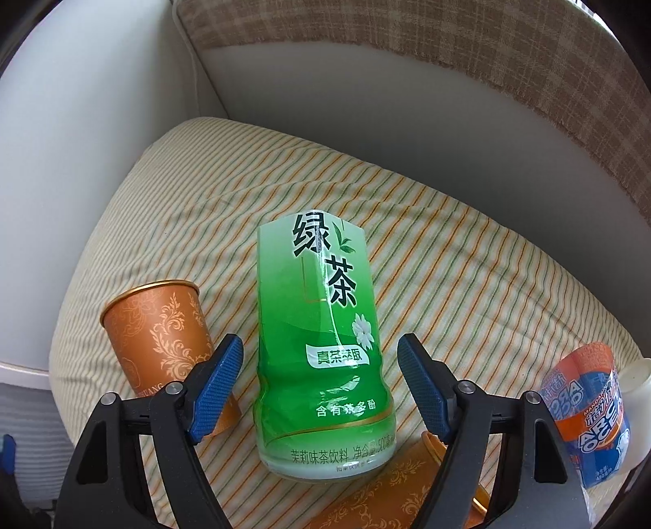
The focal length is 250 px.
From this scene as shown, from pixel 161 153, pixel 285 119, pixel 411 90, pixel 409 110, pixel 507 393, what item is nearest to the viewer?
pixel 507 393

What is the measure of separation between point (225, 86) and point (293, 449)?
0.452m

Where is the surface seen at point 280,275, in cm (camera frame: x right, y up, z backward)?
(-1.7, -0.2, -10.4)

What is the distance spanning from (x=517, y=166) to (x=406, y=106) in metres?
0.131

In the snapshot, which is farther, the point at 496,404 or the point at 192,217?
the point at 192,217

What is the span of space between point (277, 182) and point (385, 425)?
181 mm

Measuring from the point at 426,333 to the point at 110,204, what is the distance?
1.215ft

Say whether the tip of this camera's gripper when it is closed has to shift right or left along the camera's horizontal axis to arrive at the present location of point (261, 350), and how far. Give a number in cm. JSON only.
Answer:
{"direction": "left", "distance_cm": 2.5}

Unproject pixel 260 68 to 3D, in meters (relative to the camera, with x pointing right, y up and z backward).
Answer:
(-0.081, 0.269, -0.246)

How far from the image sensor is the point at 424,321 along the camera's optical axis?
14.2 cm

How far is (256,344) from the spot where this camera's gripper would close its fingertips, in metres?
0.048

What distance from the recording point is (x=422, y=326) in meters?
0.141

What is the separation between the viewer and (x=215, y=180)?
0.667 ft

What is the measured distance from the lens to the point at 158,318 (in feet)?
0.346

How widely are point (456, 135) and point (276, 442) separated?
28.4 centimetres

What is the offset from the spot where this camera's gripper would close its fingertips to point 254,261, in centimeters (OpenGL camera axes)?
(-4.7, 4.3, -4.0)

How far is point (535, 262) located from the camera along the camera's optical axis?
141mm

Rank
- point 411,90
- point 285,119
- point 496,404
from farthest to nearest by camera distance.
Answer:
point 285,119, point 411,90, point 496,404

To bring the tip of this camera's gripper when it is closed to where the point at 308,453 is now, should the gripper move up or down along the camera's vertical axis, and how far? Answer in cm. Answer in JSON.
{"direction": "down", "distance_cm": 2.7}

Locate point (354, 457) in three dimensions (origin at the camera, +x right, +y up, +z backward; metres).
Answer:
(0.012, -0.067, -0.071)

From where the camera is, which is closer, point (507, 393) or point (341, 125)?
point (507, 393)

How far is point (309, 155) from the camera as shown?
7.73 inches

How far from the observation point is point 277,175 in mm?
194

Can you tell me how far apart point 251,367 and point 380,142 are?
0.277 m

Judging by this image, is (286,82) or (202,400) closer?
(202,400)

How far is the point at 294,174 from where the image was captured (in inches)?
7.53

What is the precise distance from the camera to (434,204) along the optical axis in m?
0.166
